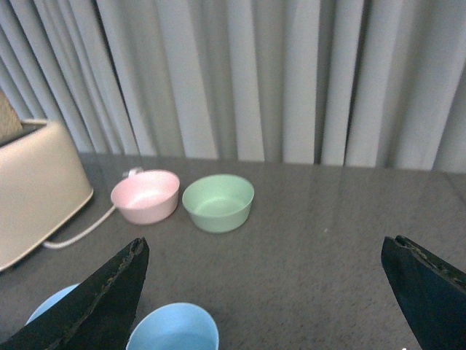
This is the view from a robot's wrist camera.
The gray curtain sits 0.507 m from the camera.
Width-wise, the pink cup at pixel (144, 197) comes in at 0.113 m.
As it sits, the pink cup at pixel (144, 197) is 0.045 m tall.
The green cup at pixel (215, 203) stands 0.046 m high.
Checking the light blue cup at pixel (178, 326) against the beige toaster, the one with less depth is the light blue cup.
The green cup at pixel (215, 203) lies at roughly 0.519 m from the camera.
